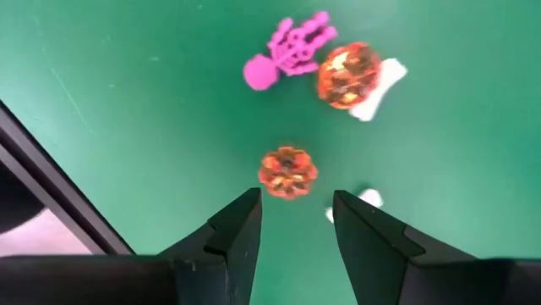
Could you work out how far sideways the hand has to go to line up with the white bone at <382, 83>?
a: 2.7 centimeters right
b: 2.7 centimeters left
=> a
For the orange pumpkin at <287, 172>, what's the left/right correction for the gripper, in cm?
=> 0.5 centimeters left
In the wrist image, what vertical offset does the orange pumpkin at <287, 172> have from the end effector's pointing axis, in cm?
=> 1.2 centimeters up
